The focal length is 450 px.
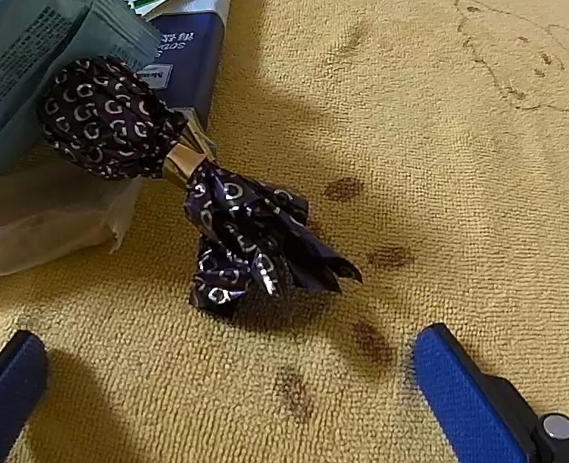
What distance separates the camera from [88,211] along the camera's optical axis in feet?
0.363

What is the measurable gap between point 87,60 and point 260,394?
0.096 m

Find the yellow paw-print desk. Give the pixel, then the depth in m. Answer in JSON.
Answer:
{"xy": [490, 174], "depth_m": 0.153}

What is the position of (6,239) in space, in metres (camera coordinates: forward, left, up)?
(0.105, 0.074, -0.003)

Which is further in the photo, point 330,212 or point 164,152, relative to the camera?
point 330,212

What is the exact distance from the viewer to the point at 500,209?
14.5 centimetres

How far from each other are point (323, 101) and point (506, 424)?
12.9cm

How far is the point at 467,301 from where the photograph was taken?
0.126 m

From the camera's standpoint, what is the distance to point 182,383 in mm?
108

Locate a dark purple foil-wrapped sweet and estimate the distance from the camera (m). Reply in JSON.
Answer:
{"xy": [112, 122], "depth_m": 0.100}

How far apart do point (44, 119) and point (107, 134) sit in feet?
0.061

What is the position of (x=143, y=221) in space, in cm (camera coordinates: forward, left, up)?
(13.2, 4.3, 0.3)

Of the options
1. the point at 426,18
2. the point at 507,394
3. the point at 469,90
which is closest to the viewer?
the point at 507,394

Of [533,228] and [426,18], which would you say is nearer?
[533,228]

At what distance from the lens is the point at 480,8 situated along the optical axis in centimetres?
22.4

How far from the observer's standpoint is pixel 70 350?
4.27 inches

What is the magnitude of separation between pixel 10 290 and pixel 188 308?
0.054 meters

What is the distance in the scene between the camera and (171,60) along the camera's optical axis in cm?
14.8

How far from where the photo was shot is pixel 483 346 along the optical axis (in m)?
0.118
